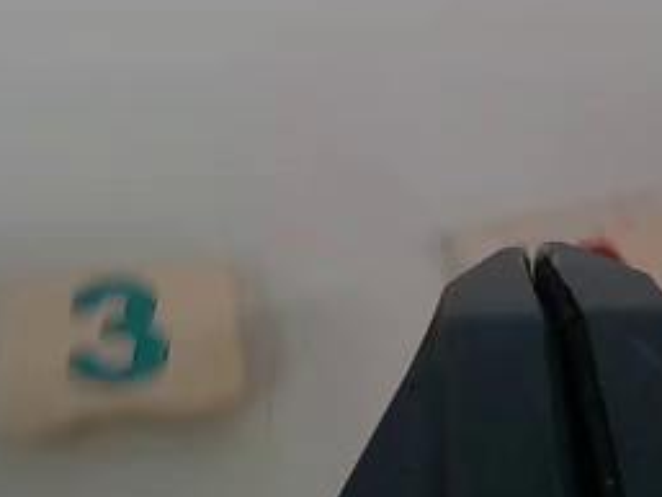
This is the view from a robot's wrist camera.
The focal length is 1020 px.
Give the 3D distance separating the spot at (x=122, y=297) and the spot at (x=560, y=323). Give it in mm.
95 mm

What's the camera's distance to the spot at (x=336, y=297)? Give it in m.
0.171 m

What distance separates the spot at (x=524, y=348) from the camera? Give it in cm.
7.5 cm

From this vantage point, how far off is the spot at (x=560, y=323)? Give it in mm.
81 mm

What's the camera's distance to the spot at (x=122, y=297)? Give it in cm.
16.1 cm

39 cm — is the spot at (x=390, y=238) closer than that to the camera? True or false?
true

